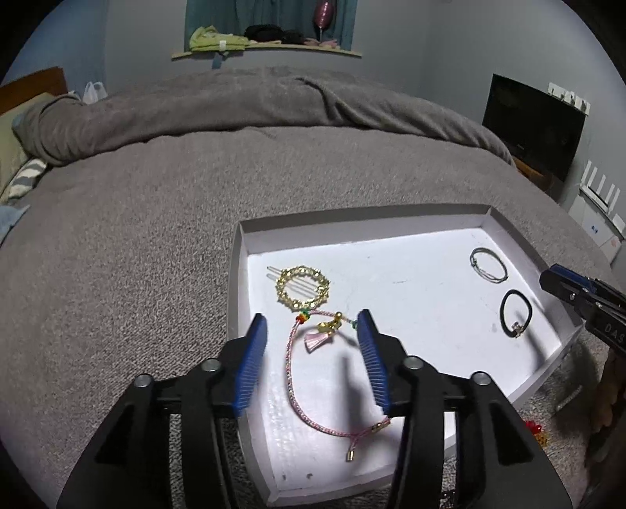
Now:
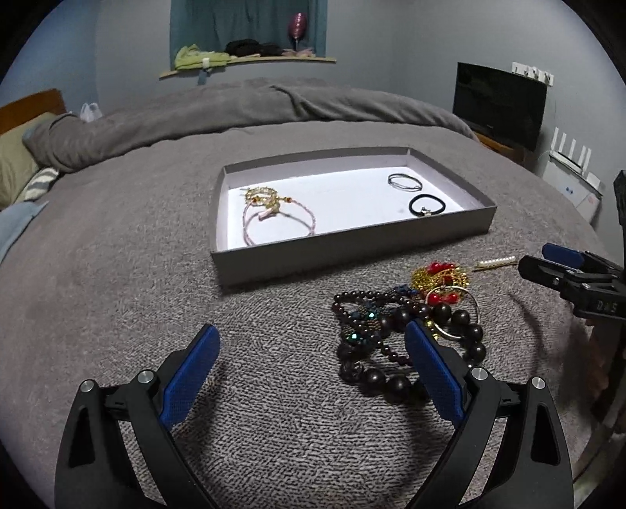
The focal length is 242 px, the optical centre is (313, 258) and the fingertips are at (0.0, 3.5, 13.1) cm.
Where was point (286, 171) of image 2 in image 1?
[335, 234]
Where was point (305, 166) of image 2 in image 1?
[361, 228]
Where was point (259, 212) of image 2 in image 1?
[307, 332]
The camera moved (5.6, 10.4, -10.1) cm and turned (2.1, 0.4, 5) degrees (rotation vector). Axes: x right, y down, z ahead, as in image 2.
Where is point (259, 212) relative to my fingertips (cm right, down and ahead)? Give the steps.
In image 1: (307, 332)
Lens distortion: small
Without the rotation = (307, 332) rotated by (-2.1, -0.4, -5) degrees = (312, 342)
Shift in y = 342 - 212 = 130 px
Pixels from centre = 342 - 258 = 84 px
Depth = (focal length * move down - pixels from centre * move ahead) / shift = (242 * 10.4 - 84 * (-10.1)) / 130 = (2516.8 - (-848.4)) / 130 = 3365.2 / 130 = 25.9 cm
Right of the camera: about -5.9 cm
Down from the camera: about -5.2 cm
From the fingertips = (right, down, depth) - fingertips = (-5.9, -5.2, 25.9) - (0.0, 3.5, 13.1) = (-5.9, -8.7, 12.8) cm
Between the fingers? no
